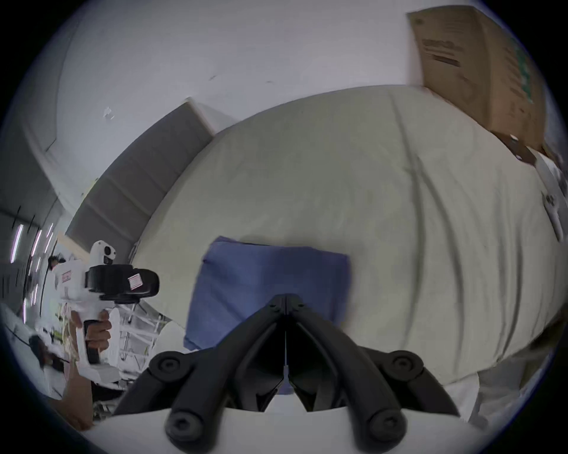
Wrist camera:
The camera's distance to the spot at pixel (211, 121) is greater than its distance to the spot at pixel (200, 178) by 41.5 centimetres.
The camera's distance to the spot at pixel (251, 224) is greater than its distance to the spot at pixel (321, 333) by 27.8 centimetres.
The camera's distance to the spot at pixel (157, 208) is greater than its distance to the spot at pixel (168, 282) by 34.7 centimetres.
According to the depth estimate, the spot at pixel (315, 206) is 29.6 centimetres from the camera.
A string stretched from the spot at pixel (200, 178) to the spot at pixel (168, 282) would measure 43.4 centimetres.
